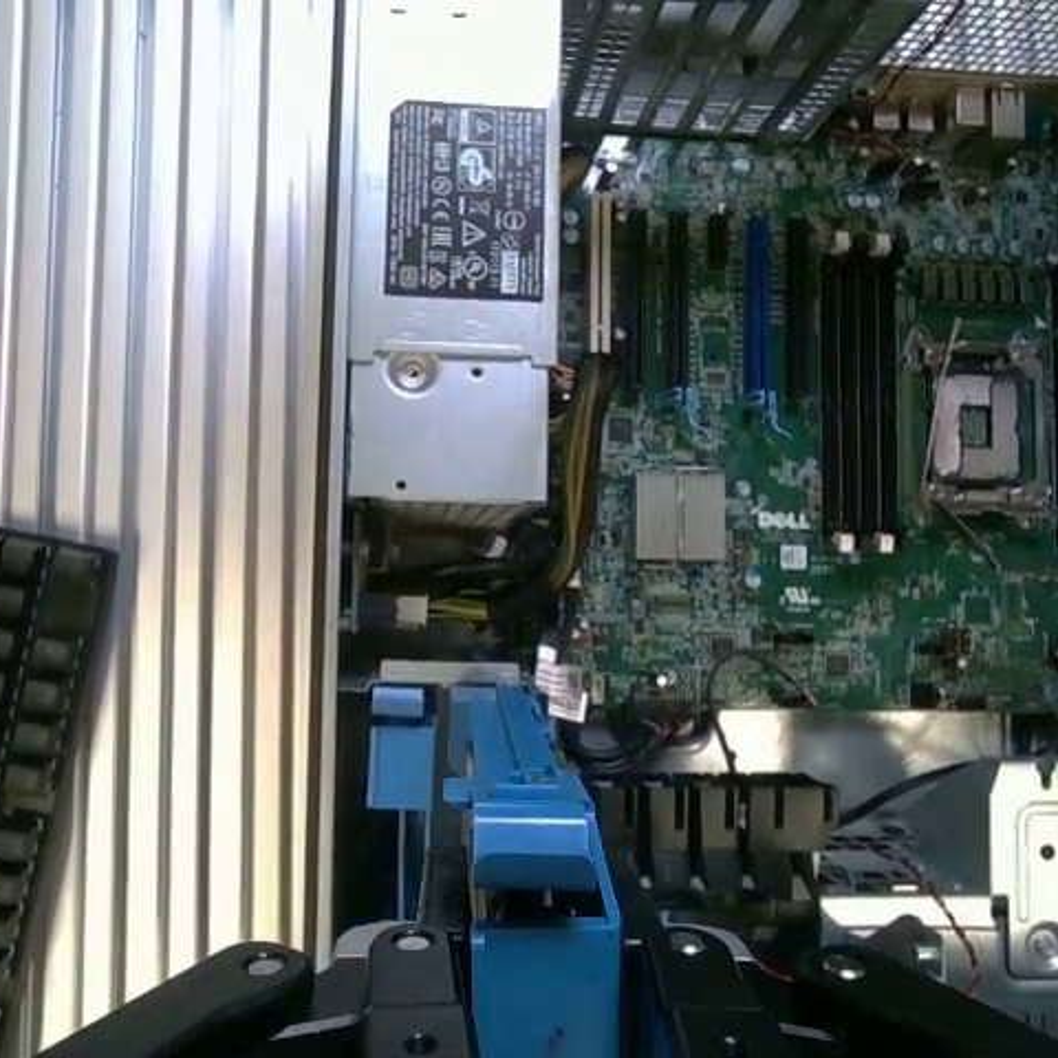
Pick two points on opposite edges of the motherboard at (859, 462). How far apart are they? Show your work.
Actual span: about 28.4 cm
Edges: (857, 141), (862, 708)
Span in pixels = sqrt((862 - 857)^2 + (708 - 141)^2) = 567 px
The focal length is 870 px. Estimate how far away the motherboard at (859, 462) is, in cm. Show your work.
Depth = focal length * actual span / span in pixels = 870 * 28.4 / 567 = 43.6 cm
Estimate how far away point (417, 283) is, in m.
0.27
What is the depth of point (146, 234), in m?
0.44
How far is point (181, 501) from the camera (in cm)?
43.1
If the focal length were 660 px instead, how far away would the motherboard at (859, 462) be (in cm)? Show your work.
Depth = focal length * actual span / span in pixels = 660 * 28.4 / 567 = 33.1 cm
